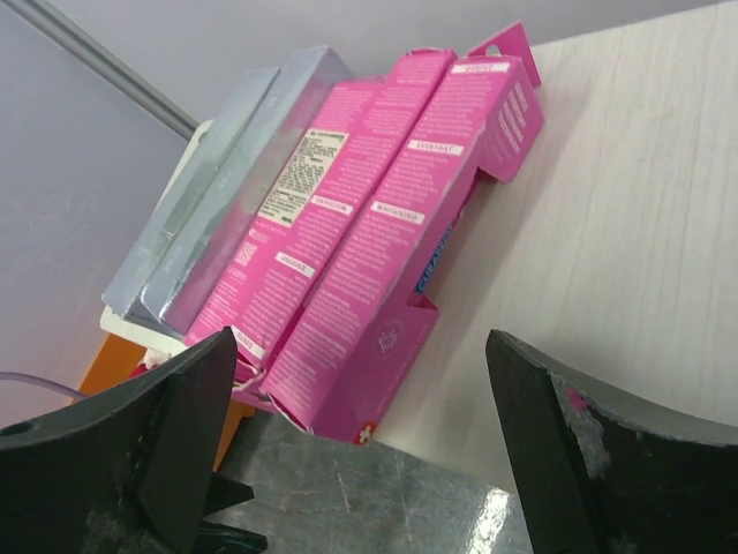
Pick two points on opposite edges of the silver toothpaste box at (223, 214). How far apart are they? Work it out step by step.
True span: about 16.6 cm
Edges: (156, 318), (331, 51)
Apparent span = sqrt((331 - 156)^2 + (318 - 51)^2) = 319 px
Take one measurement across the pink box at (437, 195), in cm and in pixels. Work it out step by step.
True span: about 18.2 cm
Edges: (304, 428), (526, 42)
Apparent span = sqrt((526 - 304)^2 + (428 - 42)^2) = 445 px
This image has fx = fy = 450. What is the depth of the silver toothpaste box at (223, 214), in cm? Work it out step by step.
Depth = focal length * true span / apparent span = 450 * 16.6 / 319 = 23.4 cm
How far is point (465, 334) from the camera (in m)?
0.176
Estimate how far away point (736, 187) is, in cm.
14.4
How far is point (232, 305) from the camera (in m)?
0.210
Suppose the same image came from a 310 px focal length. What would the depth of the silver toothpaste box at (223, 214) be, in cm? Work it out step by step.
Depth = focal length * true span / apparent span = 310 * 16.6 / 319 = 16.1 cm
